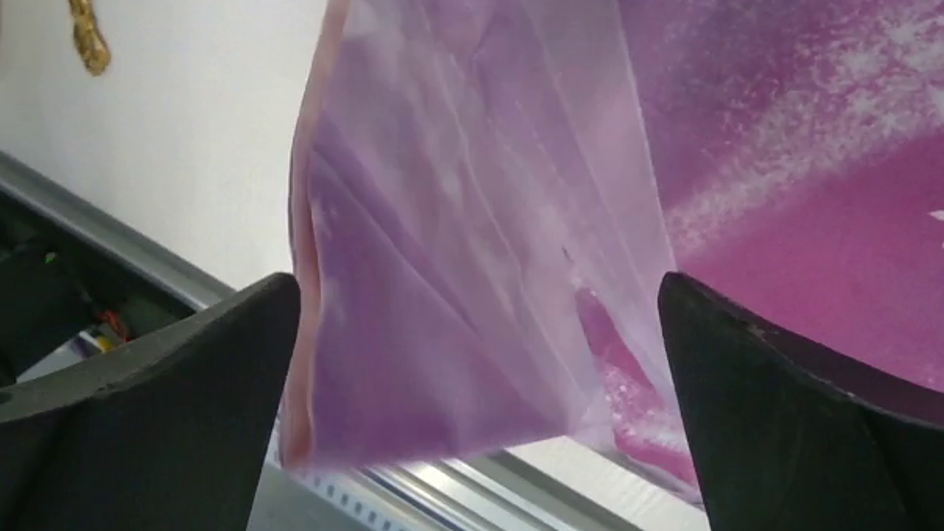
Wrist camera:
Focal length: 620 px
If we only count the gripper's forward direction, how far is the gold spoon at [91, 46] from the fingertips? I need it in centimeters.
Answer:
15.1 centimeters
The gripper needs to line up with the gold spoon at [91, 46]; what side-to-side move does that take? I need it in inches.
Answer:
Left 7.1 inches
